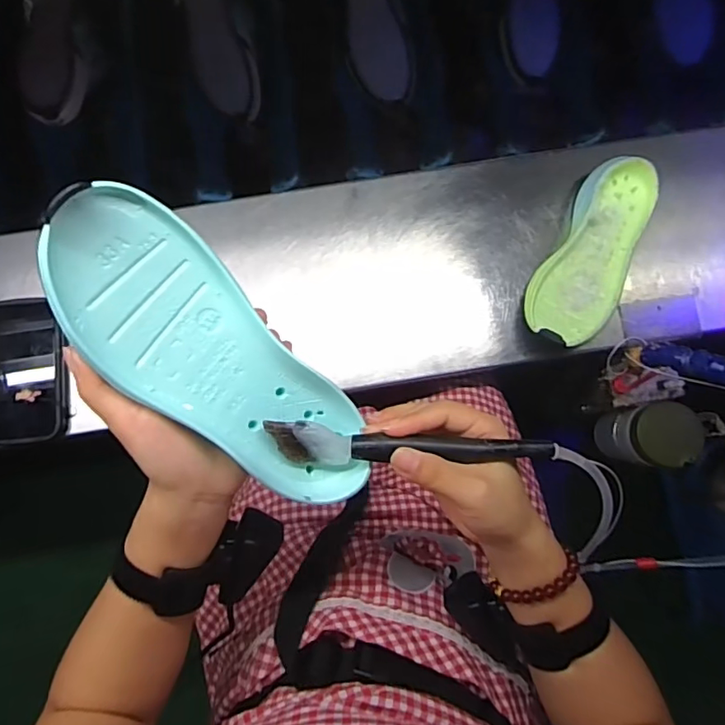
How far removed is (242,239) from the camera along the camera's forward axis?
0.601 metres

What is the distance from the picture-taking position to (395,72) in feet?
2.191

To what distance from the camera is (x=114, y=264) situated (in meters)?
0.283

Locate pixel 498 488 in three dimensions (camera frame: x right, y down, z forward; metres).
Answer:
(0.080, 0.075, 0.314)

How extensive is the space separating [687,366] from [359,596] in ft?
1.220

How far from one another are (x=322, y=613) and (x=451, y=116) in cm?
61.1

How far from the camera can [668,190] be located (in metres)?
0.594

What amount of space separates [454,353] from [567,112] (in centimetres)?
40.2

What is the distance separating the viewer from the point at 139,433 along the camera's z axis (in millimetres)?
294

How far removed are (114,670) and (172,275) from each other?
0.252m

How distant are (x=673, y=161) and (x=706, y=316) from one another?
18.2cm

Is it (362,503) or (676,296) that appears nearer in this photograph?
(362,503)

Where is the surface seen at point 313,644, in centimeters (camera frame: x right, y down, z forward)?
(-3.8, 21.6, 40.6)

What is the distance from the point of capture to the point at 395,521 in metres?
0.544

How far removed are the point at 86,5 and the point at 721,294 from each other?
0.861m

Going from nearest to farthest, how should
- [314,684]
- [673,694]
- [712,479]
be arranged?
[314,684]
[712,479]
[673,694]

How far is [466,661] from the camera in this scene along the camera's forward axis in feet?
1.330

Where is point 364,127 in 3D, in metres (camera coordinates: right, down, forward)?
(0.003, -0.306, 0.689)

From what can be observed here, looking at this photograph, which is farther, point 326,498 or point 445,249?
point 445,249

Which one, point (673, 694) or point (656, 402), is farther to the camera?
point (673, 694)

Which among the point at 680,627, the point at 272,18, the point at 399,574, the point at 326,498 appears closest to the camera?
the point at 326,498

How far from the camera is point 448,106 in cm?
69.4

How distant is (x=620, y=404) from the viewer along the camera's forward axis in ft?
2.095
